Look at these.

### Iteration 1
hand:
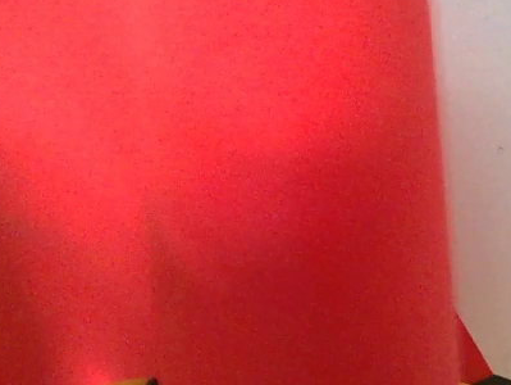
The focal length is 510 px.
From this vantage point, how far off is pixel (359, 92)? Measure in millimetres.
88 mm.

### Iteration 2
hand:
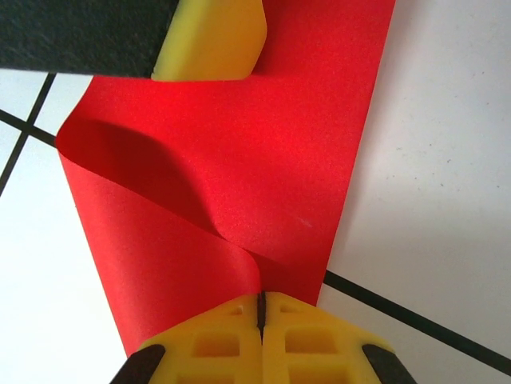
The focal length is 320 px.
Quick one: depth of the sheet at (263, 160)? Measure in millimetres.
98 mm.
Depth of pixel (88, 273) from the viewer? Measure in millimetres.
110 mm.

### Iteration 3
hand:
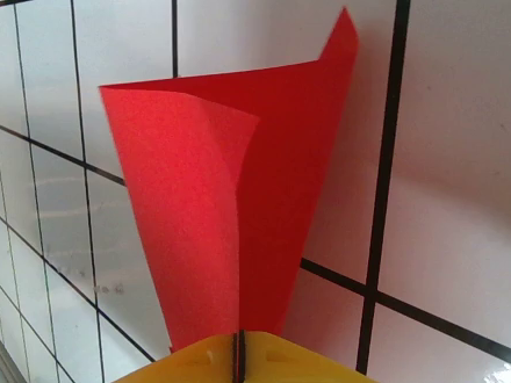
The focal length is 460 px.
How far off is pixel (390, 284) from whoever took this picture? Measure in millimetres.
134 mm.
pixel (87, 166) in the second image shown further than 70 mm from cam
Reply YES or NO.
YES.
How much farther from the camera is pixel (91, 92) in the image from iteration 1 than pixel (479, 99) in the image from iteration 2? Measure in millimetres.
23 mm.
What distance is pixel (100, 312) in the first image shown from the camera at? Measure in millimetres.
114 mm.
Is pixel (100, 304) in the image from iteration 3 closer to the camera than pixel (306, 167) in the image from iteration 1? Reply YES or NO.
NO.
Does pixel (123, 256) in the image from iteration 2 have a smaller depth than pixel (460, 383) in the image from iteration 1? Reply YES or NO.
NO.
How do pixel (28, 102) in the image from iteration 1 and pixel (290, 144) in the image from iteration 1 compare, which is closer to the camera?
Pixel (290, 144) in the image from iteration 1.
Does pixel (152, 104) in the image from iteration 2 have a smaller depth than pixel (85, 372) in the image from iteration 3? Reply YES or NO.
YES.
